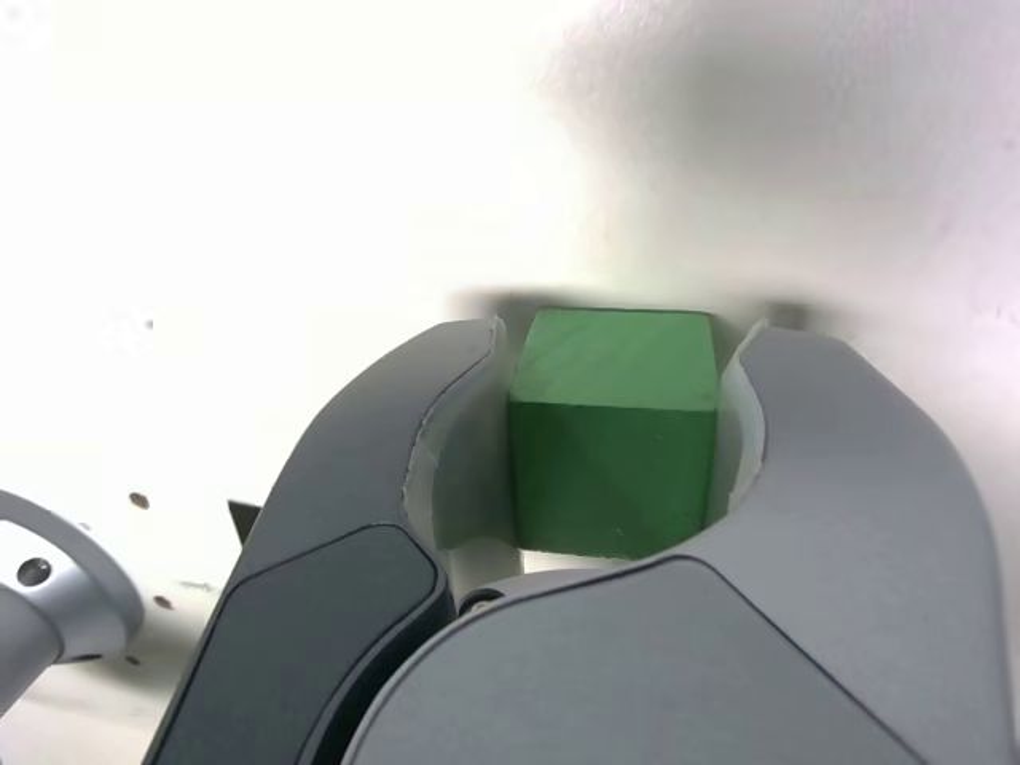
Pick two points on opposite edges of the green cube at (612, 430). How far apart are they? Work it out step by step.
Actual size ≈ 5.4 cm
Edge pixels: (609, 556), (615, 311)
Size in the image = √((615 − 609)² + (556 − 311)²) = 245 px
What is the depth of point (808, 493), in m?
0.069
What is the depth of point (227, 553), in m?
0.243
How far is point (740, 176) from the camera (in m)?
0.127
